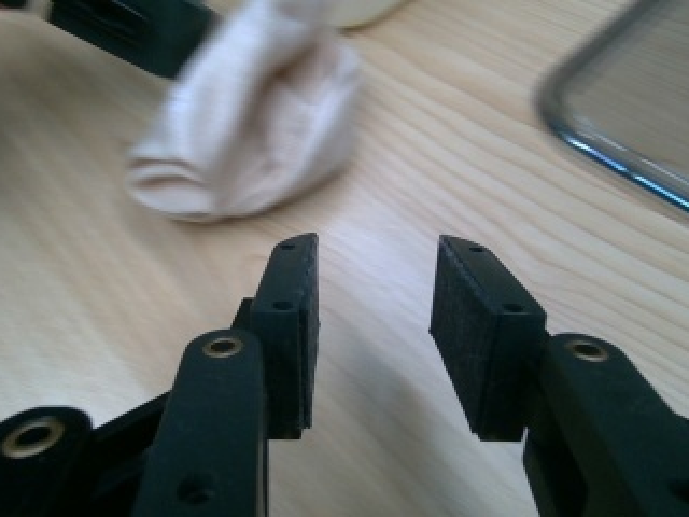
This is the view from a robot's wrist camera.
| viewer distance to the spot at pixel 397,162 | 16.7cm. |
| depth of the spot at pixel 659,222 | 15.0cm. |
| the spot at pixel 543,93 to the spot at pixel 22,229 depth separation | 2.6cm. |
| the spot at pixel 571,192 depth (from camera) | 15.8cm. |
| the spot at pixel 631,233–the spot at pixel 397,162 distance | 7.9cm. |
